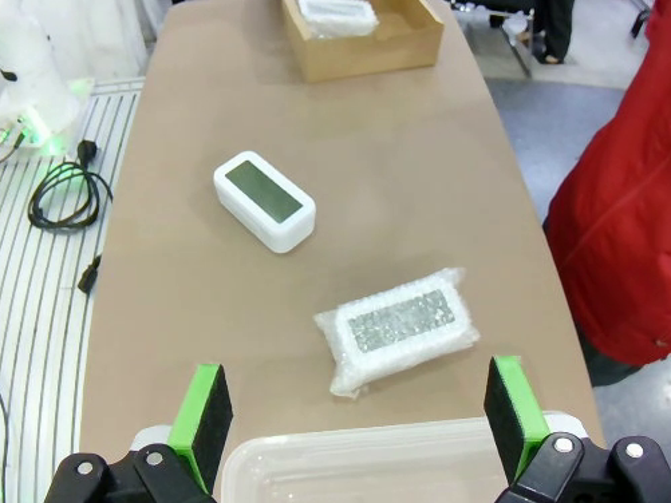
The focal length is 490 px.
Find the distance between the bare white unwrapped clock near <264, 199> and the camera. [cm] about 59 centimeters
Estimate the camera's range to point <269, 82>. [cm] about 78 centimeters
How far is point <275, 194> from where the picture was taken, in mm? about 594 millimeters
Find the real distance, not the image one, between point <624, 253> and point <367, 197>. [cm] about 37 centimeters
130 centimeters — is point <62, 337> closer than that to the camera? yes
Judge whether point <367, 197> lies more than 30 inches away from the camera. no
